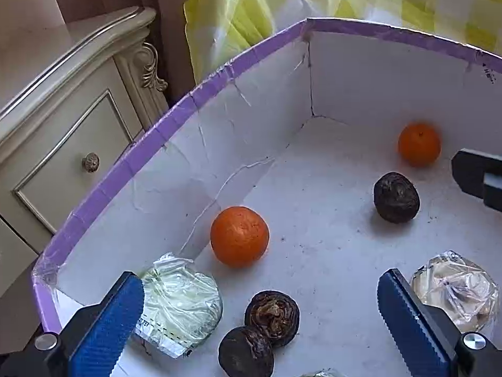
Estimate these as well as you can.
As the crow flies, the small orange fruit at (238, 230) to the purple-edged white box at (290, 134) is 13.8 centimetres.
The physical width of the small orange fruit at (238, 230) comes out to 4.3 centimetres.
